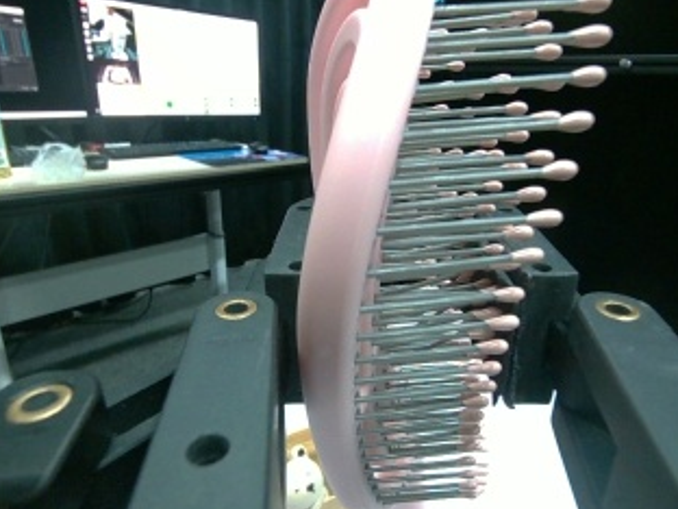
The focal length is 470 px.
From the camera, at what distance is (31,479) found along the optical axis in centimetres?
5.1

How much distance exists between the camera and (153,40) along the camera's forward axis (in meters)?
1.548

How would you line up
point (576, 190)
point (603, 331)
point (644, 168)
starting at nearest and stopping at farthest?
1. point (603, 331)
2. point (644, 168)
3. point (576, 190)

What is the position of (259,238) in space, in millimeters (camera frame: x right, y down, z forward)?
(-409, -84, 2495)

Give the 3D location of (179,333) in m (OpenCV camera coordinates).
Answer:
(-0.635, 0.318, 1.928)

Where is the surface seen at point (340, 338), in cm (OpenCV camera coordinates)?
(0.0, 1.3, 7.2)

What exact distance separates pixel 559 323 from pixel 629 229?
3.747 feet

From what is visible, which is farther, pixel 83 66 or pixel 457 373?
pixel 83 66

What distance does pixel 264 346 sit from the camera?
0.225 ft

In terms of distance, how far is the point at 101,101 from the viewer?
59.37 inches

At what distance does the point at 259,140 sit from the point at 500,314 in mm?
2295

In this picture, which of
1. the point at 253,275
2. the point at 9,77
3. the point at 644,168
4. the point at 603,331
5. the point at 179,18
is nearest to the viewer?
the point at 603,331

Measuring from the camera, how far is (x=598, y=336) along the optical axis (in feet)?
0.224

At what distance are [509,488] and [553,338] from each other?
1.156 feet

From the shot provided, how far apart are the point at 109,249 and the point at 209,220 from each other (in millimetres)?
449

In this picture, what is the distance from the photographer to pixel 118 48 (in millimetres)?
1492

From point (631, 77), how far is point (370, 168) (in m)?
1.182

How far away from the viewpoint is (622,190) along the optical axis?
103.4 cm

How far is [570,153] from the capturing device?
3.625 ft

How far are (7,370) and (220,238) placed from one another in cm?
77.6

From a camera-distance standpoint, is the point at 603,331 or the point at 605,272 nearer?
the point at 603,331

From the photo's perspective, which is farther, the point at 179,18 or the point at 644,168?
the point at 179,18

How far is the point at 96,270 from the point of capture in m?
1.661
